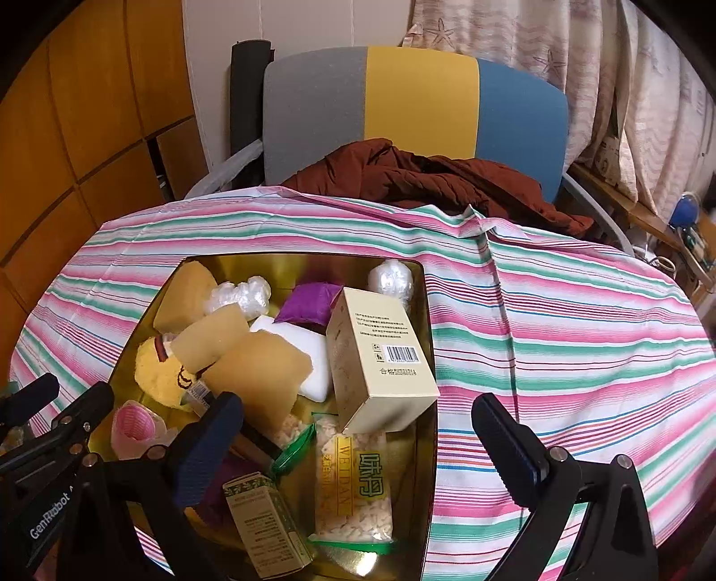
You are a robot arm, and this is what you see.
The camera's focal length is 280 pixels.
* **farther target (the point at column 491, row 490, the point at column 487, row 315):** the point at column 487, row 315
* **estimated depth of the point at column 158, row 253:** 0.377 m
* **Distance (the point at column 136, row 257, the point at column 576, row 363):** 0.693 m
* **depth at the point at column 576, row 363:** 0.237 m
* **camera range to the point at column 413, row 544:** 0.127 m
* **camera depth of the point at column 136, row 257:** 0.380 m
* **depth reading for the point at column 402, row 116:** 0.713 m
